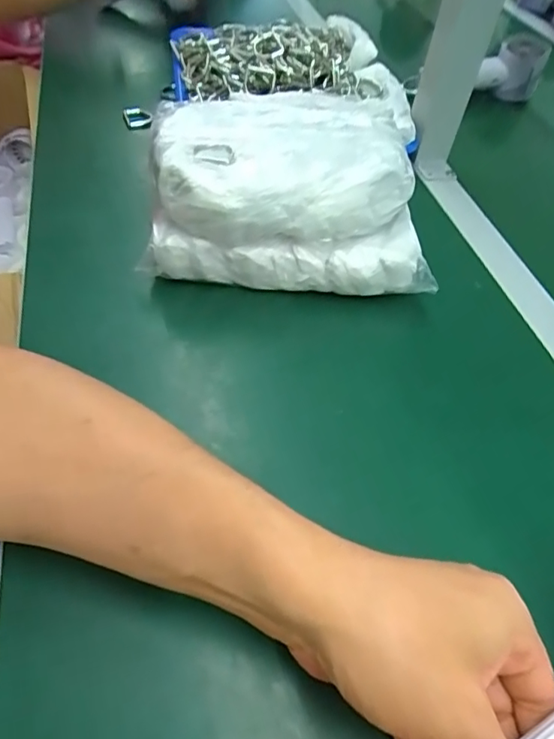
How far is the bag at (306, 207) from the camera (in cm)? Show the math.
Endpoints: (142, 261), (426, 261)
Physical size ≈ 24.7 cm
Size in the image = 426 − 142 = 284 px
Focal length ≈ 510 px
Depth = focal length × physical size ÷ size in the image = 510 × 24.7 ÷ 284 = 44.4 cm
